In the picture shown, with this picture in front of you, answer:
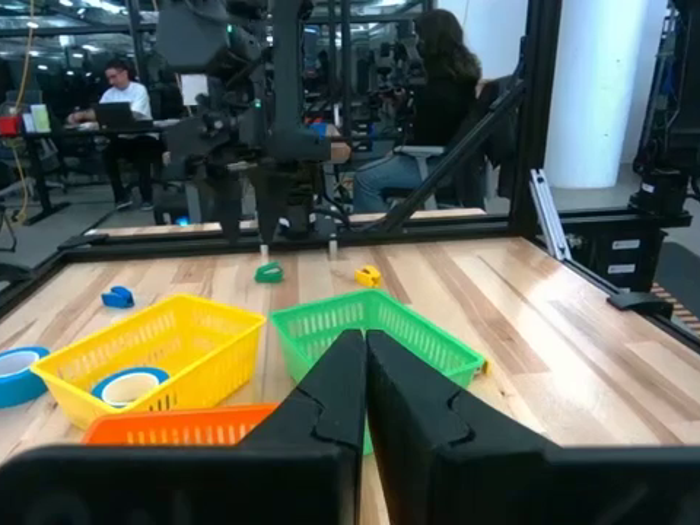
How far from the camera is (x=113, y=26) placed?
3.706m

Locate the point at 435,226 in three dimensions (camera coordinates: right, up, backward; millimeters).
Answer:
(138, 58, -781)

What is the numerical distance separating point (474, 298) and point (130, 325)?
0.376 meters

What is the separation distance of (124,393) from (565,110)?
3854mm

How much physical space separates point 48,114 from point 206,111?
3.589 metres

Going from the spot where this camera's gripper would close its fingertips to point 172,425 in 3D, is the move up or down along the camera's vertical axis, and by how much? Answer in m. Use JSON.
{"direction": "down", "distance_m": 0.080}

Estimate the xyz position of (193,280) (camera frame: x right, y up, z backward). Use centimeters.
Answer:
(-21.5, -2.5, -63.4)

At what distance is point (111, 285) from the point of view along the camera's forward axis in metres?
0.621

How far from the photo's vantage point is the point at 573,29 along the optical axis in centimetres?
342.2

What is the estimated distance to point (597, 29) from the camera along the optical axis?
11.141ft

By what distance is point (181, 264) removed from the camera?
0.690 m

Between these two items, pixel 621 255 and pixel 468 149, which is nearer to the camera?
pixel 468 149

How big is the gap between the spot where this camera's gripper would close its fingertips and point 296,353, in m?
0.260

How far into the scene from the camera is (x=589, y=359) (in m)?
0.442

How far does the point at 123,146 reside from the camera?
11.289ft

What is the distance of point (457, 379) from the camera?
33.3 cm

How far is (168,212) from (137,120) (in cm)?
120.7

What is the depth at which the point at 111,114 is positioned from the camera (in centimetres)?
322.8

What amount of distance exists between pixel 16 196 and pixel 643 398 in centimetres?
427.1

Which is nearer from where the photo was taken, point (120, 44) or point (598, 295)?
point (598, 295)

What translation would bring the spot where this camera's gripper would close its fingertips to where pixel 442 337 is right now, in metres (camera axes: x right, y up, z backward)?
(0.069, -0.039, -0.266)

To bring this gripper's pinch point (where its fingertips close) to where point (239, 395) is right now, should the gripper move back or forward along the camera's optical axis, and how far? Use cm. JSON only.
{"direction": "forward", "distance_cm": 28.6}

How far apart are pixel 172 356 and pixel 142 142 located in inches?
135.22

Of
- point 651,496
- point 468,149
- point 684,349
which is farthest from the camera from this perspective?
point 468,149

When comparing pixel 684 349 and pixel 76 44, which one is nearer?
pixel 684 349

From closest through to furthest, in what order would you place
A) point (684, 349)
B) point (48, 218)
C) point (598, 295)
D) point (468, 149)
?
point (684, 349), point (598, 295), point (468, 149), point (48, 218)

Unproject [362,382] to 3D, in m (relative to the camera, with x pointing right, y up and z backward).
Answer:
(0.002, -0.020, -0.078)
